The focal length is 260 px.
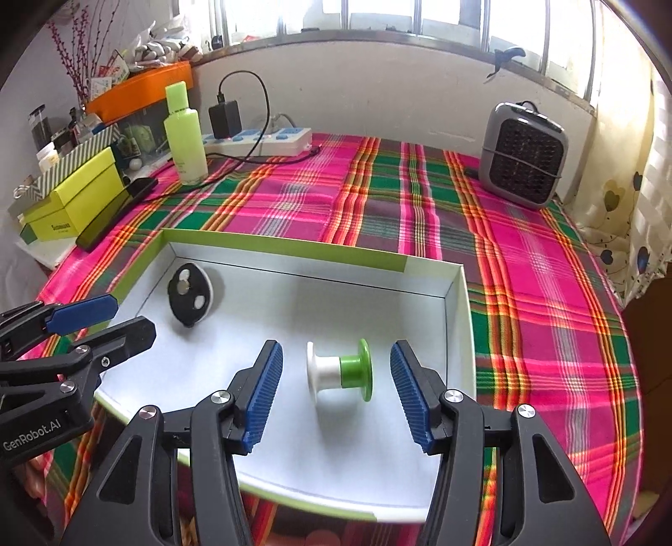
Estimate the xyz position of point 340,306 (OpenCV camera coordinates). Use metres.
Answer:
(0.005, 0.017, 0.176)

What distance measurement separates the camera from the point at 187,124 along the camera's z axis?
0.833 ft

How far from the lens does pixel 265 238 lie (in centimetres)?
17.3

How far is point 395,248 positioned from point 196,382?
0.184 metres

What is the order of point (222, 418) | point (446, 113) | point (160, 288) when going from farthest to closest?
point (446, 113), point (160, 288), point (222, 418)

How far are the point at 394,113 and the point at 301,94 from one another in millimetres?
199

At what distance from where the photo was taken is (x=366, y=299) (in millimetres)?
178

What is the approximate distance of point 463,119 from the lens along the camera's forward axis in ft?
1.308

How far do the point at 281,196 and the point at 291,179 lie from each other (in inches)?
1.69

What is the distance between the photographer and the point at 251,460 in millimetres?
110

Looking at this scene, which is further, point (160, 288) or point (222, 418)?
point (160, 288)

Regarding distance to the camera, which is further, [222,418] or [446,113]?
[446,113]

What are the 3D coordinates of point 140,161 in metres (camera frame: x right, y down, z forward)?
(-0.436, -0.272, 0.414)

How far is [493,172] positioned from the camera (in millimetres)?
267

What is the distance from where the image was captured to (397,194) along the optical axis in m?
0.272

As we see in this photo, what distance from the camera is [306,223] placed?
0.239 metres

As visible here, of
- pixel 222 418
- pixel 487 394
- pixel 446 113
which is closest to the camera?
pixel 222 418

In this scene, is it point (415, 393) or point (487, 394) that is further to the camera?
point (487, 394)

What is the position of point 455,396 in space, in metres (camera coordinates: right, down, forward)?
(0.040, 0.038, 0.073)

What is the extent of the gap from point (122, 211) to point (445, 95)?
0.594m

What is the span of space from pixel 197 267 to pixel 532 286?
0.921 ft

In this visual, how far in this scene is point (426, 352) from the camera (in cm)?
15.2

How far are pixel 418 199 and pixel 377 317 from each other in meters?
0.163
